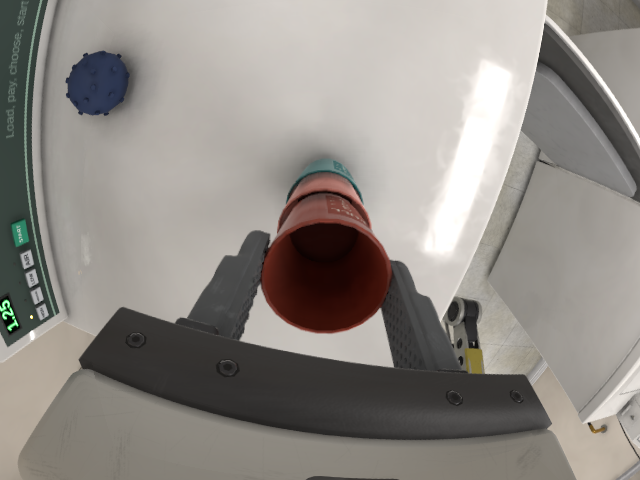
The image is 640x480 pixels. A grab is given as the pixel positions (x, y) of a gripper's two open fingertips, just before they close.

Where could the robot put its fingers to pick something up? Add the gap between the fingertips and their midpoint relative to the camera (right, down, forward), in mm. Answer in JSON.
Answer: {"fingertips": [[98, 125], [107, 41]], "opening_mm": 87, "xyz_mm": [-216, -154, 219]}

